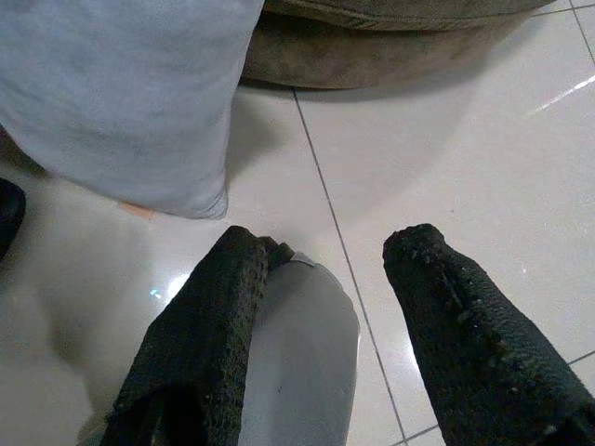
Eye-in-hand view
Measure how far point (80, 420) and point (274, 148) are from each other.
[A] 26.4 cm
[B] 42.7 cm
[B]
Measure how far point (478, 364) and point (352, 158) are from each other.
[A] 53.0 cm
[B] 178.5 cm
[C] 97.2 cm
[A]
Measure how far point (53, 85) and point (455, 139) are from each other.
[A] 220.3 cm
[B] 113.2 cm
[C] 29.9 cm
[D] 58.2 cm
[D]
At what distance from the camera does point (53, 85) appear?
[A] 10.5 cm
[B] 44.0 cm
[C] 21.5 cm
[C]
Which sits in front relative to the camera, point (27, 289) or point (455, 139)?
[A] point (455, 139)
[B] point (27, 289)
[B]
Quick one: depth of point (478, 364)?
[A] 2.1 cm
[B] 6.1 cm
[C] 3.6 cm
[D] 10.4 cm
[B]
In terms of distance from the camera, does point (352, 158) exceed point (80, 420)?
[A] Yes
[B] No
[A]
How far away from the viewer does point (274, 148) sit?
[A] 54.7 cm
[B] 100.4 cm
[A]
